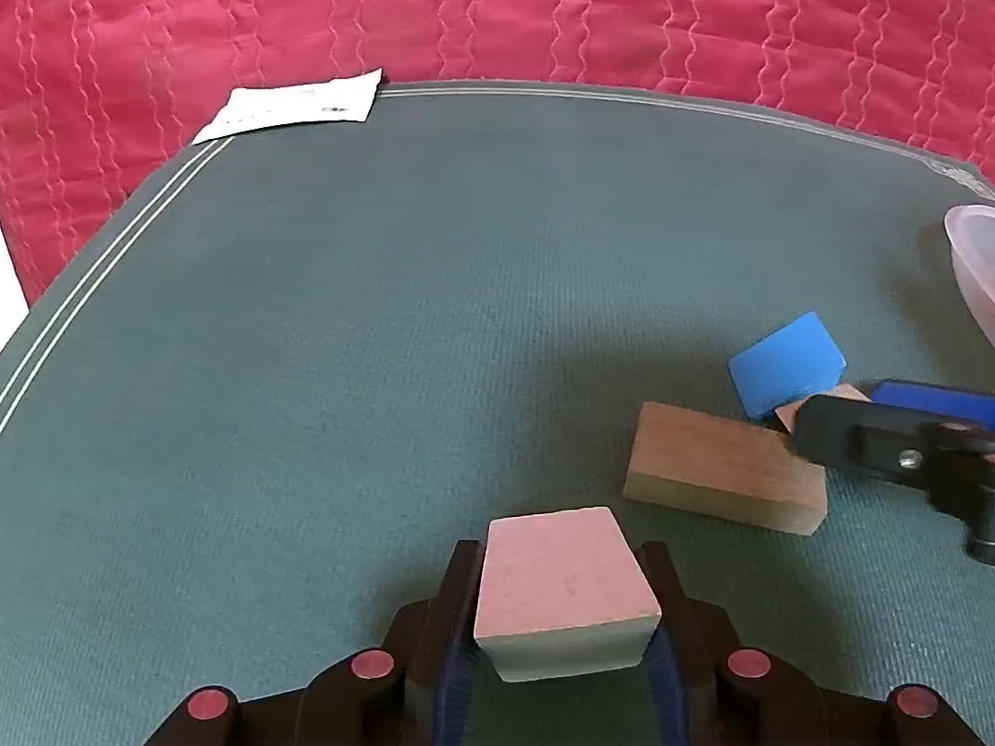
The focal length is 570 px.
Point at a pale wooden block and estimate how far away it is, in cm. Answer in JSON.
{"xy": [565, 602], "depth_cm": 9.5}
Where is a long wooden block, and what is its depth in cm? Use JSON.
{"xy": [692, 461], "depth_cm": 15.4}
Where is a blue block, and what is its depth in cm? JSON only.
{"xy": [794, 365], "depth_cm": 18.2}
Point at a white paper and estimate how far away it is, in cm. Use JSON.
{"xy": [340, 99], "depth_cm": 37.6}
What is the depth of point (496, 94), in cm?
40.9
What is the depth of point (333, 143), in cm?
32.9
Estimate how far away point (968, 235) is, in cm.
27.0
